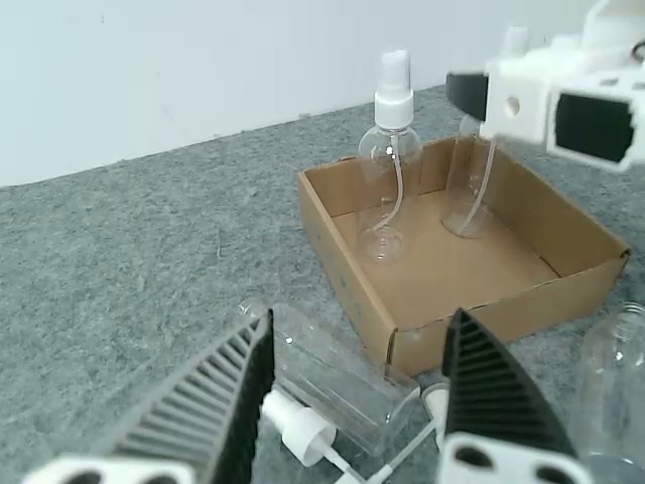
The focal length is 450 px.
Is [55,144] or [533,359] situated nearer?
[533,359]

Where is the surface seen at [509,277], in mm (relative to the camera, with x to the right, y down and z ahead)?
(118, 20, 286)

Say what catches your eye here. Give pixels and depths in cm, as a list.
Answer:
- standing bottle [472,192]: 33.0 cm

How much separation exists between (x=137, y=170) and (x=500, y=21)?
40.6 cm

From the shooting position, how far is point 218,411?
87 mm

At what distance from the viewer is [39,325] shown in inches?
11.05

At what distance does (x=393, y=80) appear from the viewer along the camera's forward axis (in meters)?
0.232

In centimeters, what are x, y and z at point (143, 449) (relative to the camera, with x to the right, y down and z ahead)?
(-3.0, 3.5, 7.8)

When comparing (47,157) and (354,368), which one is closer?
(354,368)

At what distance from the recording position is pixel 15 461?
0.225 metres

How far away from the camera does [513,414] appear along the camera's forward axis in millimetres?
84

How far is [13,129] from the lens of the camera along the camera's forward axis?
0.390 meters

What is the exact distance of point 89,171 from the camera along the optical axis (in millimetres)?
393

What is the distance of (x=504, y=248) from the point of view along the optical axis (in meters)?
0.306

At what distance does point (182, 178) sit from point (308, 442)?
0.815 feet

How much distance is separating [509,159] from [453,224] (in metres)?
0.057

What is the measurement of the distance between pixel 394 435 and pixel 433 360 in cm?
4.3
